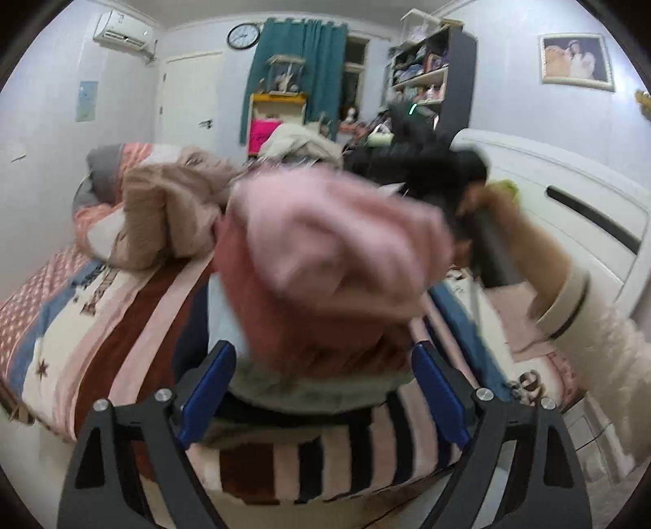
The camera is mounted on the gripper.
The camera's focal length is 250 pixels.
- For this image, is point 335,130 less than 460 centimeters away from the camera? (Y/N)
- Y
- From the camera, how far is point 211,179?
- It's roughly 75.7 centimeters from the lens.
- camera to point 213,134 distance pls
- That's 257.5 centimeters.
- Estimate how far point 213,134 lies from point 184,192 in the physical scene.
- Best guess: 281.5 centimeters.
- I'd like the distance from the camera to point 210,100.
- Roughly 232.9 centimeters.
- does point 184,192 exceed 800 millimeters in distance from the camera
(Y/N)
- N
